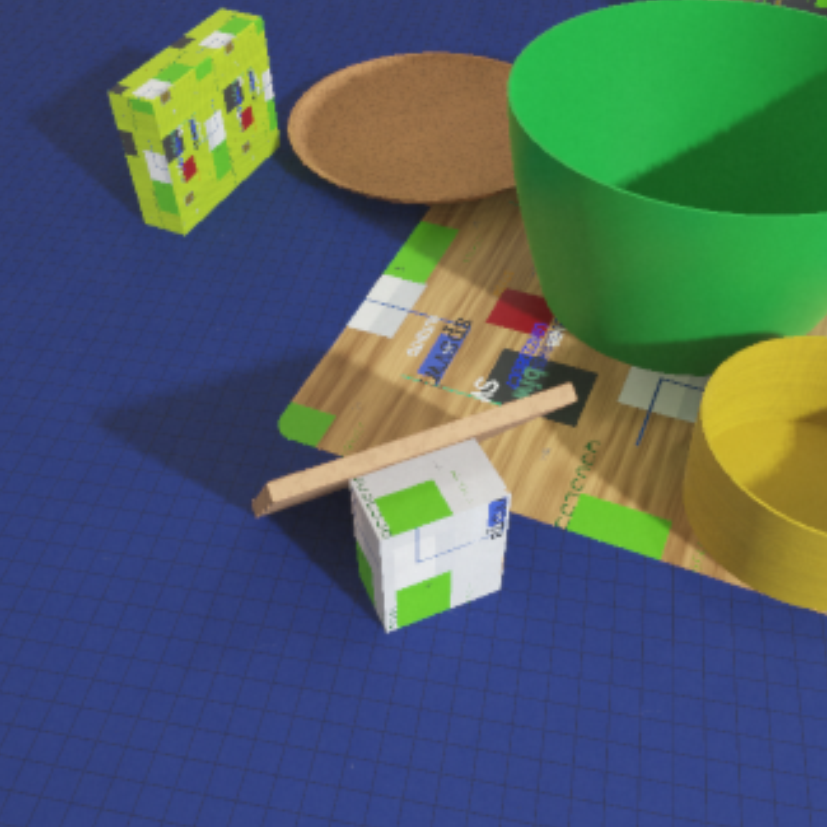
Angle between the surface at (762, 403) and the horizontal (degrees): 84
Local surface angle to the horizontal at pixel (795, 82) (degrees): 79
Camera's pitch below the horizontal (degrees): 46
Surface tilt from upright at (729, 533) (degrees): 5
